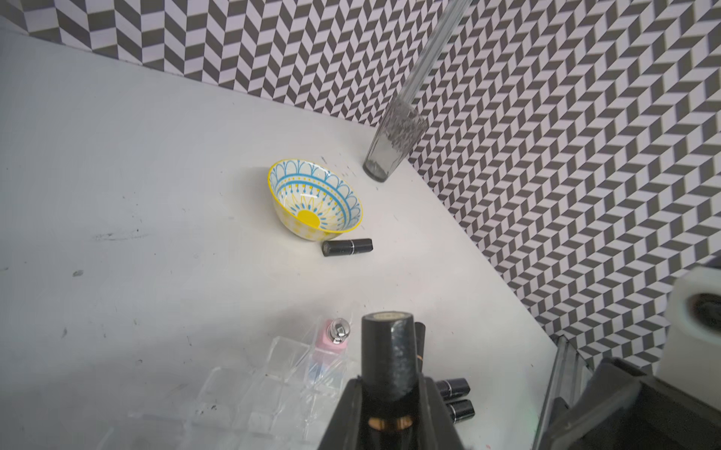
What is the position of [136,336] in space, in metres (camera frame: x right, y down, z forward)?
(-0.185, 0.066, 0.189)

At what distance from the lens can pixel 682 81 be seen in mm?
418

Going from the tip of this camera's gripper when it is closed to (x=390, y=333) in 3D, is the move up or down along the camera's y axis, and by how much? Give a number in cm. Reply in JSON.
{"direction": "up", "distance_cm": 1.9}

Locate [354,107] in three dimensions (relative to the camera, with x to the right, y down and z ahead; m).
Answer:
(-0.071, -0.326, 0.650)

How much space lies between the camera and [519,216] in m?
0.607

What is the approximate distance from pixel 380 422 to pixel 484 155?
65.6 centimetres

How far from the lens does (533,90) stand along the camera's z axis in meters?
0.546

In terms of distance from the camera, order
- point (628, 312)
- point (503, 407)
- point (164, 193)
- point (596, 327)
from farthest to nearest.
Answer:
point (596, 327) > point (628, 312) > point (503, 407) > point (164, 193)

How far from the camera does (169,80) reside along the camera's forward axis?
0.380 m

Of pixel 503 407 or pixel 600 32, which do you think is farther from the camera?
pixel 600 32

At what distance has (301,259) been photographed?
0.312 metres

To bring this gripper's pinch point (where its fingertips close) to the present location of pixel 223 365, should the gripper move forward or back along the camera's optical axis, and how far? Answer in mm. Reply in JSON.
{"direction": "forward", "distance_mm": 112}

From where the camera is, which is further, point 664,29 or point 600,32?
point 600,32

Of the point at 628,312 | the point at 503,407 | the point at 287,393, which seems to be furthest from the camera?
the point at 628,312

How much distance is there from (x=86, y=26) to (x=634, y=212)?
2.911 feet

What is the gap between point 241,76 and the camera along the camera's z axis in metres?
0.449

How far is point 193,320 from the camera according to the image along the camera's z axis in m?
0.214

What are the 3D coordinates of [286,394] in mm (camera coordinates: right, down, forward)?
(-84, 124, 219)

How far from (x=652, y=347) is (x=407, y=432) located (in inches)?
27.01

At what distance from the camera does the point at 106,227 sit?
220 mm

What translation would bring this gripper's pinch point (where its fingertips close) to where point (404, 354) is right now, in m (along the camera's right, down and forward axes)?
(0.008, -0.011, -0.002)

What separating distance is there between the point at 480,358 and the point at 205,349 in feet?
1.170

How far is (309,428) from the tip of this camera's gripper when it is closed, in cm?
16.5

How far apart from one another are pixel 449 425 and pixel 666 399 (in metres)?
0.165

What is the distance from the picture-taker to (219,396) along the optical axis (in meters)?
0.194

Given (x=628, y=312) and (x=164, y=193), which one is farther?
(x=628, y=312)

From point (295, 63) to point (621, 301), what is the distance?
790mm
